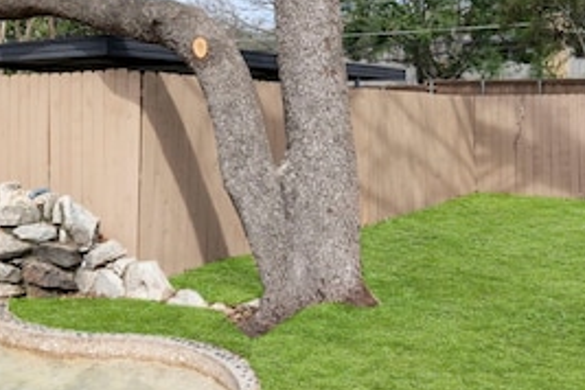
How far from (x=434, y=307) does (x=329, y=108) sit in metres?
1.49

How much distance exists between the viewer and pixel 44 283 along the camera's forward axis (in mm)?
5731

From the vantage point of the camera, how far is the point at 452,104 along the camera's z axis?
11.1 meters

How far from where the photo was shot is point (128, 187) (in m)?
5.97

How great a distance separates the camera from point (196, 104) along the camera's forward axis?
21.3 ft

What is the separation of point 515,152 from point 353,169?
7.43 metres

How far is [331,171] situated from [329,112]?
0.38 meters

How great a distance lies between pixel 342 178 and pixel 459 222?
445cm

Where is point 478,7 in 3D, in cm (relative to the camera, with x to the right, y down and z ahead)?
(458, -466, 1848)

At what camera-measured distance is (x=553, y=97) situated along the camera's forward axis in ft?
36.9

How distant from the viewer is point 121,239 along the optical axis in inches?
237

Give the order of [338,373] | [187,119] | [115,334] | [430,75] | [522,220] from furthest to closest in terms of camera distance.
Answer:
[430,75] > [522,220] > [187,119] > [115,334] > [338,373]

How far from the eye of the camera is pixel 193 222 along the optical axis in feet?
21.6

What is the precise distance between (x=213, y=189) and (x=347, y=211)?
2.25 m

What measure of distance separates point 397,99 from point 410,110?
16.7 inches

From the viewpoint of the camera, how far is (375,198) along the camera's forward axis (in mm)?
9152

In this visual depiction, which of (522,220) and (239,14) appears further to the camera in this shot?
(239,14)

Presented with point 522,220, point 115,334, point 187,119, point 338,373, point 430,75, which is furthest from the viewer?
point 430,75

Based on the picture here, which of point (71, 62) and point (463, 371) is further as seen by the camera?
point (71, 62)

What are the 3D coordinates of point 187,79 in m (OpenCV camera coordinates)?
(-0.92, -1.00, 6.39)

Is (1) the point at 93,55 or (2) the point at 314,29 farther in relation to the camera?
(1) the point at 93,55

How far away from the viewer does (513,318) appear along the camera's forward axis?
491cm

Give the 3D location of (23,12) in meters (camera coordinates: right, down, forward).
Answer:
(-2.14, -1.46, 5.74)
